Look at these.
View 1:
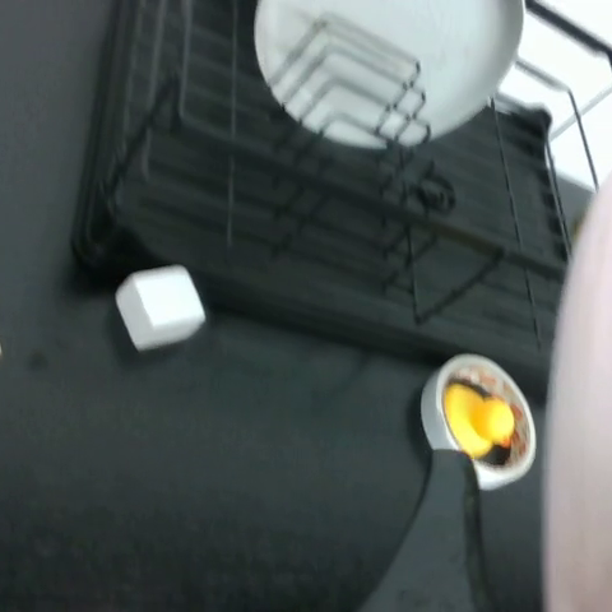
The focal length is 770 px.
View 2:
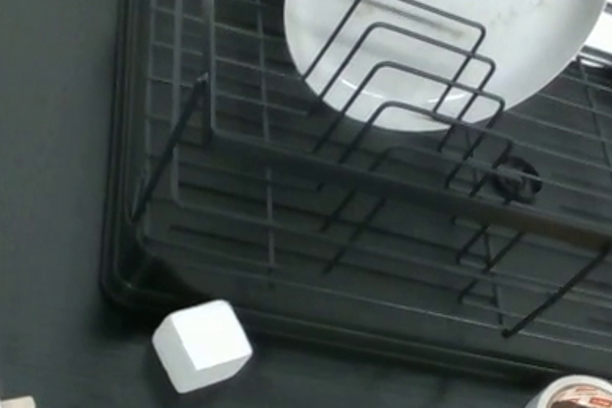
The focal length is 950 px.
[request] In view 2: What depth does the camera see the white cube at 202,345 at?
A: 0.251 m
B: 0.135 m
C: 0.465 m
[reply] C
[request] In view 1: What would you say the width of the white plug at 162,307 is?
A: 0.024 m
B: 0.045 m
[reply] B
